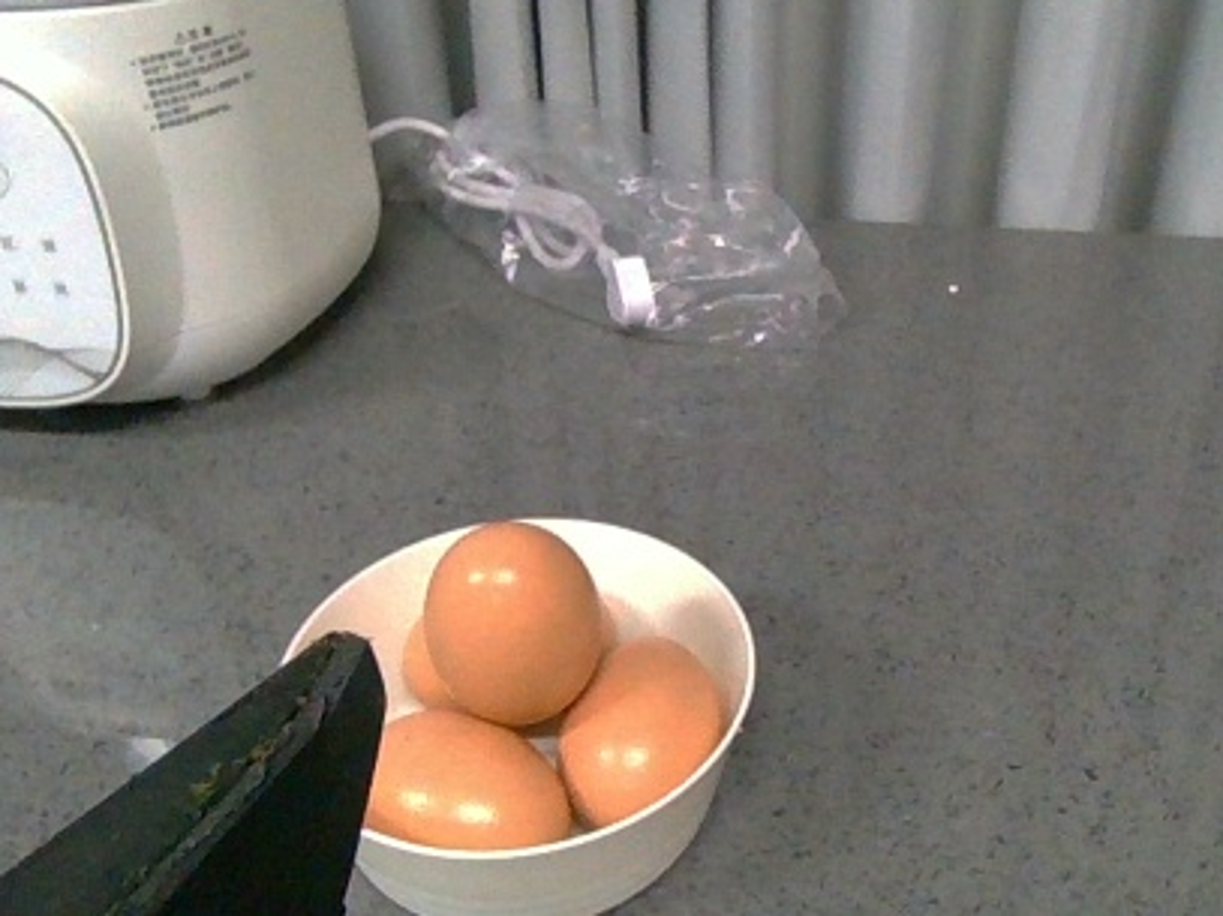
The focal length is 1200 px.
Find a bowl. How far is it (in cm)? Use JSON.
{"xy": [560, 884], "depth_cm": 26.6}
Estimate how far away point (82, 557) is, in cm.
40.9
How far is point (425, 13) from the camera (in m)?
0.666
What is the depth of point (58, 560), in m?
0.407
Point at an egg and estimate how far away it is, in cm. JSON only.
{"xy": [641, 728], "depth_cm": 28.8}
